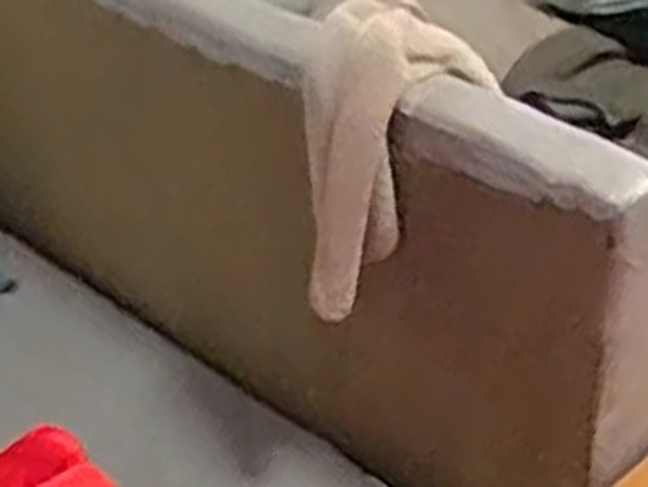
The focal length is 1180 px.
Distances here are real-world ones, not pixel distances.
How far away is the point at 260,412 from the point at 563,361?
0.49 meters

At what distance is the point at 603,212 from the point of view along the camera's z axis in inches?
41.99

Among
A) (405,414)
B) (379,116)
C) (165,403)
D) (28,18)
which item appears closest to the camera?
(379,116)

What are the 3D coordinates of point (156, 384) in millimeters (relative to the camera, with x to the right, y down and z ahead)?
(-233, 196, 1641)

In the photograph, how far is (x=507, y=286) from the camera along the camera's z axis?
3.950ft

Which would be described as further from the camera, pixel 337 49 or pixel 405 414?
pixel 405 414

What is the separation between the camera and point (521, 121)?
1163 mm

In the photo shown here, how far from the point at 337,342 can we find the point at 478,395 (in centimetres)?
20.0

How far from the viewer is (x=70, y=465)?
3.722ft

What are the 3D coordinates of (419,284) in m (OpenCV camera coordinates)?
(0.105, 0.045, 1.290)

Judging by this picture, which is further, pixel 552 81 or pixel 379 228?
pixel 552 81

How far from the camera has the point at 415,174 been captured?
1.22 m

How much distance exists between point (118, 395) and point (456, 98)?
2.312 feet

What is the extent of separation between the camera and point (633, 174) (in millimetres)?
1033

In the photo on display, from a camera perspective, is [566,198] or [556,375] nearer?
[566,198]

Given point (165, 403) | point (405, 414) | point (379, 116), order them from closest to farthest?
point (379, 116) < point (405, 414) < point (165, 403)

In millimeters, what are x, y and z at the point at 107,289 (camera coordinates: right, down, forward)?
(-336, 72, 1838)

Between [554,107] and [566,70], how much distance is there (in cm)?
9.0

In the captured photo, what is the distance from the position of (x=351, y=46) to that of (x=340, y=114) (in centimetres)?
7.1

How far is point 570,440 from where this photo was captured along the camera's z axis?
1258mm

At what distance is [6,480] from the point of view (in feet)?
3.71

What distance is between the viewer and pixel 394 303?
4.358 feet

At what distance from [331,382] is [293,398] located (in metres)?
0.10
